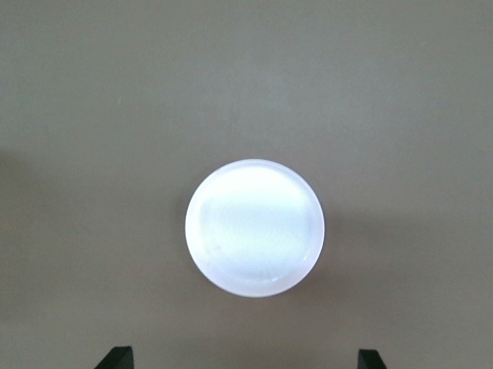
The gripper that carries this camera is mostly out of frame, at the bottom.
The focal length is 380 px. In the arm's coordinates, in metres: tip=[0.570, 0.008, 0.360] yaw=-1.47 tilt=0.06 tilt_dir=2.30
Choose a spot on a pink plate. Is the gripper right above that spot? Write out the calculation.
Pink plate: pixel (255, 228)
Spot straight below the gripper: (275, 224)
Gap right in the image ≈ -0.028 m
Gap up in the image ≈ -0.005 m
Image right, in the arm's axes = (cos(yaw), sin(yaw)) = (cos(-1.47), sin(-1.47)) = (0.101, -0.995)
Image up, in the arm's axes = (-sin(yaw), cos(yaw)) = (0.995, 0.101)
Move = gap right × image right + gap up × image up = -0.028 × (0.101, -0.995) + (-0.005) × (0.995, 0.101) = (-0.008, 0.027) m
Target = tip + move = (0.570, 0.008) + (-0.008, 0.027) = (0.562, 0.035) m
Distance to move = √((-0.008)² + 0.027²) = 0.028 m
Lined up (within 0.02 m)? 0.028 ≥ 0.02, so no
